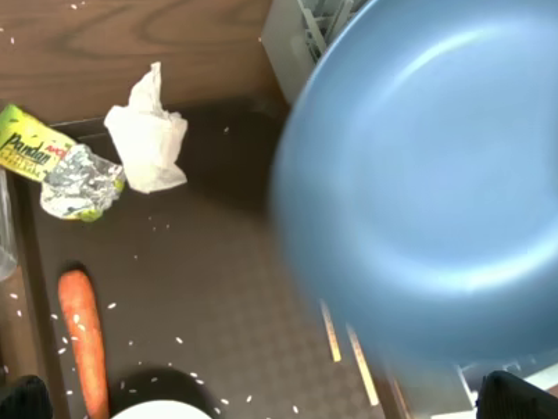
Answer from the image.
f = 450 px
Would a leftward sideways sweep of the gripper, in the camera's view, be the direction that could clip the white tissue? yes
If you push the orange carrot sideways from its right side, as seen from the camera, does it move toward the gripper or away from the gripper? away from the gripper
